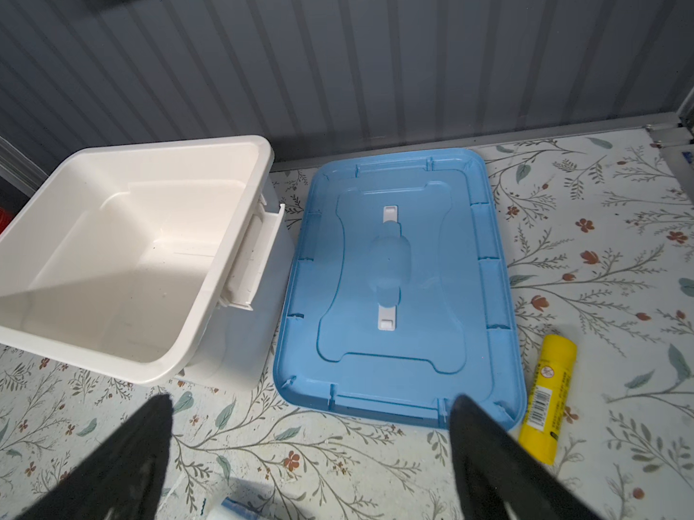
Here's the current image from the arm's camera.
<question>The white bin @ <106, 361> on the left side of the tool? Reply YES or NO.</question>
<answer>YES</answer>
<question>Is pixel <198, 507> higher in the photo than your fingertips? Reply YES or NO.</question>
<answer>NO</answer>
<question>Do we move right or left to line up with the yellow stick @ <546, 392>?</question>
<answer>Right</answer>
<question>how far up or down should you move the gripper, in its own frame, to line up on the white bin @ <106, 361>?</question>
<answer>Down by 98mm</answer>
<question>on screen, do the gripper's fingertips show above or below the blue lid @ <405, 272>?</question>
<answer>Below</answer>
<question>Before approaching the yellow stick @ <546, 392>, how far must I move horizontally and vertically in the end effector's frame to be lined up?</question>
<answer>Right by 200mm / down by 147mm</answer>
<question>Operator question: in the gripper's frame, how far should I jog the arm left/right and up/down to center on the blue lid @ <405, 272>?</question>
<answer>Right by 118mm / down by 130mm</answer>
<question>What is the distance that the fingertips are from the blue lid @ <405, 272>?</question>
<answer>313mm</answer>
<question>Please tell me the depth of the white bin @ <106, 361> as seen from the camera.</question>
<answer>233mm</answer>
